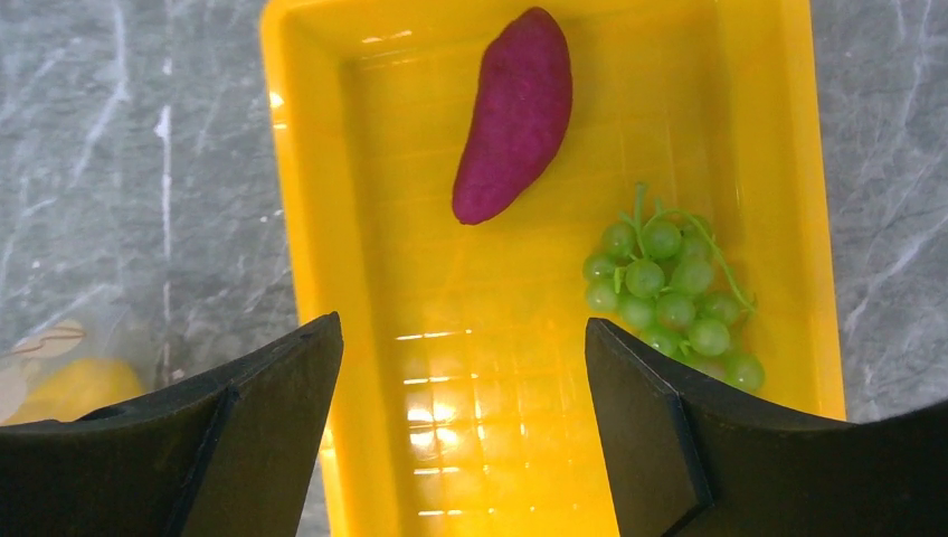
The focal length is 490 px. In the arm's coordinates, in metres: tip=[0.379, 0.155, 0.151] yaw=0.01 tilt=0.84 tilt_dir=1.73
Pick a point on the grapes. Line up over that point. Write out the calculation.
Grapes: at (664, 291)
Going straight down, the gripper lands at: (513, 289)
Gap right in the picture ≈ 0.078 m
Gap up in the picture ≈ 0.002 m
Picture right, in the arm's axes = (cos(yaw), sin(yaw)) = (cos(0.01), sin(0.01)) = (1.000, 0.010)
Picture up, in the arm's axes = (-sin(yaw), cos(yaw)) = (-0.010, 1.000)
Move = gap right * picture right + gap up * picture up = 0.078 * (1.000, 0.010) + 0.002 * (-0.010, 1.000) = (0.078, 0.003) m
Goal = tip + move = (0.379, 0.155) + (0.078, 0.003) = (0.457, 0.158) m
Length of the move = sqrt(0.078^2 + 0.003^2) = 0.078 m
Lined up to begin with (within 0.02 m)? 0.078 >= 0.02, so no
